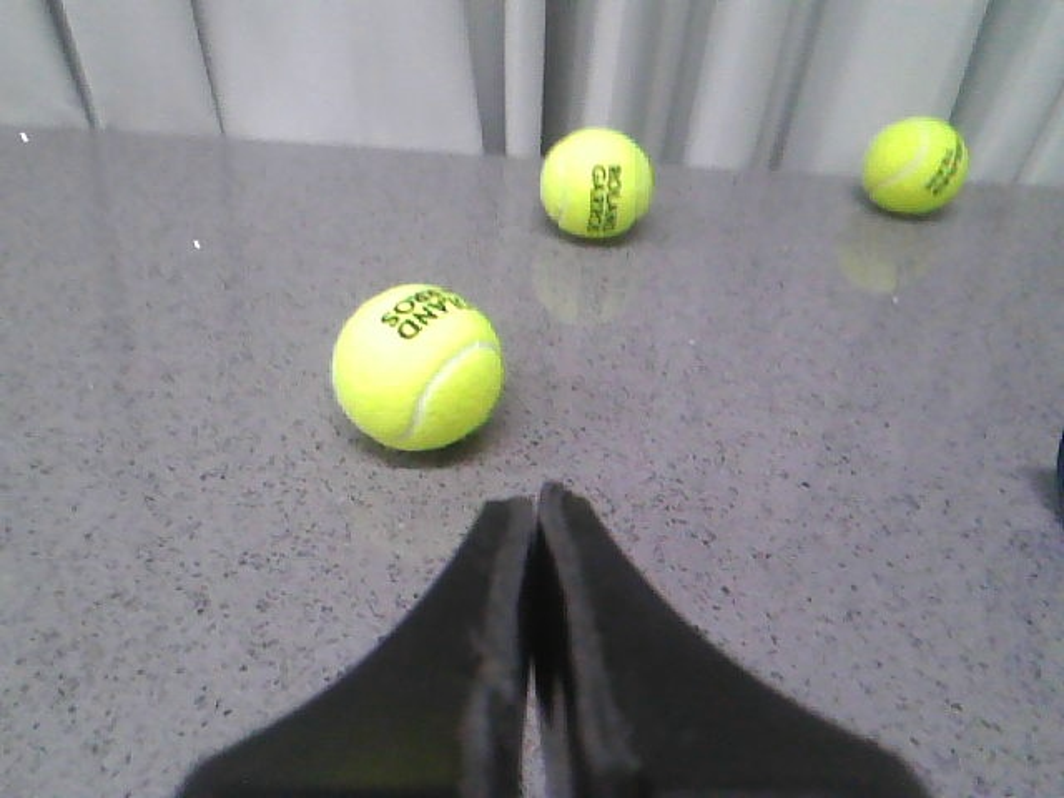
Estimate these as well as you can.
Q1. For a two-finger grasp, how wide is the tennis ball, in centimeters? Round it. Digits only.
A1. 7

